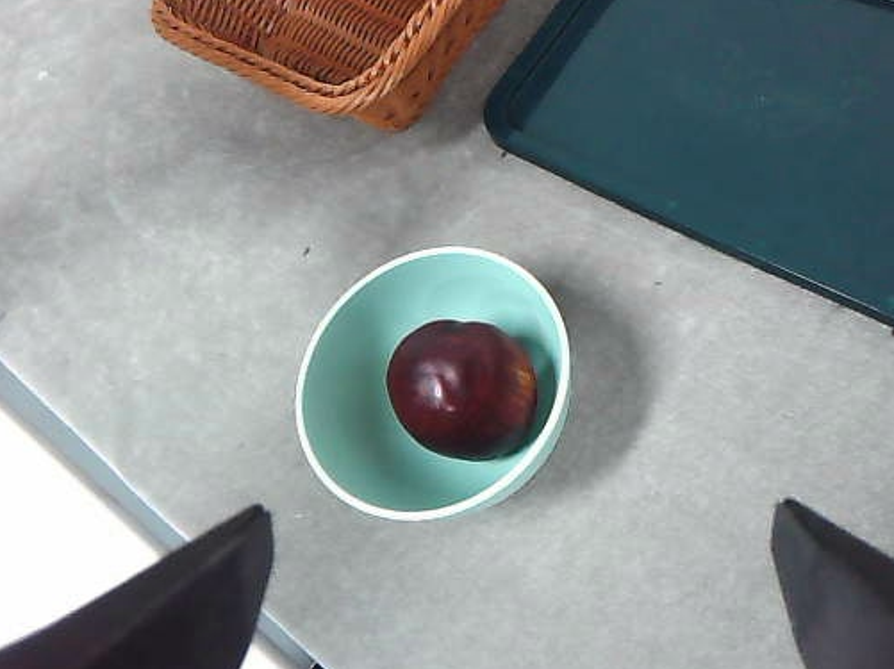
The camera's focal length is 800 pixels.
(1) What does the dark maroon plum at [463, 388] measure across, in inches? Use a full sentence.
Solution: Side to side, the width of the dark maroon plum at [463, 388] is about 2.5 inches.
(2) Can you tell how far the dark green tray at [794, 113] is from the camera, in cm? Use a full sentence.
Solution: Along the camera's viewing axis, the dark green tray at [794, 113] is 39.1 centimeters out.
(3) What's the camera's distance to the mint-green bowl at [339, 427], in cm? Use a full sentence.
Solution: From the lens, the mint-green bowl at [339, 427] is about 34.9 centimeters away.
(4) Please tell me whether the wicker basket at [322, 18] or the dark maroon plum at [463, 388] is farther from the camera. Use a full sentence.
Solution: Seen from the camera, of the wicker basket at [322, 18] and the dark maroon plum at [463, 388] the further one is the wicker basket.
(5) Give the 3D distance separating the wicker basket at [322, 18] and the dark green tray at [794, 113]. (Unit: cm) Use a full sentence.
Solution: The wicker basket at [322, 18] and the dark green tray at [794, 113] are 29.7 centimeters apart.
